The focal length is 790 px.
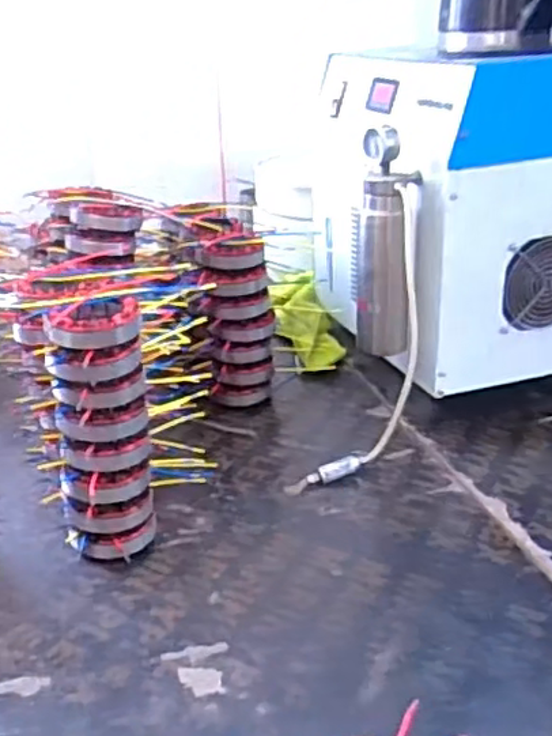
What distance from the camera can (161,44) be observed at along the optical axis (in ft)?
5.565

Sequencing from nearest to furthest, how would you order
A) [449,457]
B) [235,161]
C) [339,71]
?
[449,457] < [339,71] < [235,161]

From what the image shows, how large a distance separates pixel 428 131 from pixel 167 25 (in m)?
1.000

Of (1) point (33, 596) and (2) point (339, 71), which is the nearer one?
(1) point (33, 596)

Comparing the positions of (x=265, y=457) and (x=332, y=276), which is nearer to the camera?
(x=265, y=457)

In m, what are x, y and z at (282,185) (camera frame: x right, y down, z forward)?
(0.008, -0.318, 1.391)

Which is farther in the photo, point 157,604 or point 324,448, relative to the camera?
point 324,448

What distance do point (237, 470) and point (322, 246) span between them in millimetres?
418

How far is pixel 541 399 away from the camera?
1.075m

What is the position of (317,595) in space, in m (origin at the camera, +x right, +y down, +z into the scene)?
(0.036, 0.204, 0.724)

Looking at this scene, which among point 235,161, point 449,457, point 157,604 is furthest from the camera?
point 235,161

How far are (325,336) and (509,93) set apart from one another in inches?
16.39

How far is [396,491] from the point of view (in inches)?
34.13

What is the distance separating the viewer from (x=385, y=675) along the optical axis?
639mm

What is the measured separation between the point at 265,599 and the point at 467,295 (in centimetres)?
41.9

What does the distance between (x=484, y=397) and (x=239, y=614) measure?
50.0 cm

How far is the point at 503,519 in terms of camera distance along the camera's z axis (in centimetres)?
81.7

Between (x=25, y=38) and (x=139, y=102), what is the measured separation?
0.999 feet

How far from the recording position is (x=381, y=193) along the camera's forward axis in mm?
894

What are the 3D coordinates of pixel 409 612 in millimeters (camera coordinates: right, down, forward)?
(115, 214, 712)

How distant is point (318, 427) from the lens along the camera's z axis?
992 mm

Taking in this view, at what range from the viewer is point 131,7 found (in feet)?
5.554

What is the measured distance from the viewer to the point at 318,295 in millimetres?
1220
